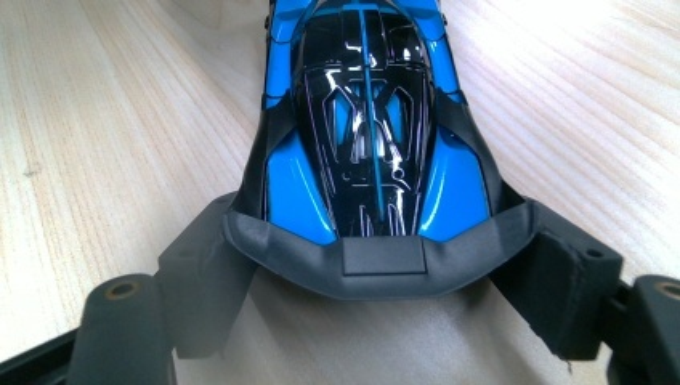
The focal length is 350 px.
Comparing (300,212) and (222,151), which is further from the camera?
(222,151)

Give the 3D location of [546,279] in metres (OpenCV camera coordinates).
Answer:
(0.041, 0.017, 0.069)

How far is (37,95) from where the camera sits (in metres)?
0.142

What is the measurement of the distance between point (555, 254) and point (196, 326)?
0.070 metres

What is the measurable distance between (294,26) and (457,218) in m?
0.087

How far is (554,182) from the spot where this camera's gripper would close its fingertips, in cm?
6.5

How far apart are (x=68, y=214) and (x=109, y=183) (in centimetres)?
1.5

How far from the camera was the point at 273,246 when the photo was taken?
66 mm

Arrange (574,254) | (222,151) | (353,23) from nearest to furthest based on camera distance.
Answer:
(574,254)
(353,23)
(222,151)

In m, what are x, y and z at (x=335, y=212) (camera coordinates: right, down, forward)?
(-0.001, 0.005, 0.084)

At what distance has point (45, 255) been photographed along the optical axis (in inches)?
4.21

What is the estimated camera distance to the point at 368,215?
83 millimetres

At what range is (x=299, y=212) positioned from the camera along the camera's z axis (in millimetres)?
83

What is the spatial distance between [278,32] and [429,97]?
5.9 cm

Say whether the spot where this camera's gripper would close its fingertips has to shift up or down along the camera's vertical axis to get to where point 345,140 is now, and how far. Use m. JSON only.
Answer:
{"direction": "up", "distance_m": 0.020}

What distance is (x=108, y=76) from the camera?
5.78 inches

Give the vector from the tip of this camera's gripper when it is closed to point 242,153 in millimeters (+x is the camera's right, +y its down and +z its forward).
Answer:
(-44, -21, 13)

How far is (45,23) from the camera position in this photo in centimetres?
16.6

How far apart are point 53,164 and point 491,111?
16.3cm

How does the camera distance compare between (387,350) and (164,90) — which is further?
(164,90)

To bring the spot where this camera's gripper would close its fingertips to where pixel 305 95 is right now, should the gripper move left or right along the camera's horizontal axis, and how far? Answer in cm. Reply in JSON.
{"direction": "left", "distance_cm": 1.8}

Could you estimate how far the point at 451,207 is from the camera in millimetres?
83

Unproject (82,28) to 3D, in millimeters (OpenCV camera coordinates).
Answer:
(-122, -78, 164)

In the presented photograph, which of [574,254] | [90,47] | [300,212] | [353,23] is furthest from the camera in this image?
[90,47]

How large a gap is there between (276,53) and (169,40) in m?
0.075

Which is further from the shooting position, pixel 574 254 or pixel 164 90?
pixel 164 90

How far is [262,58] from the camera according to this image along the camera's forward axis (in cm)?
15.1
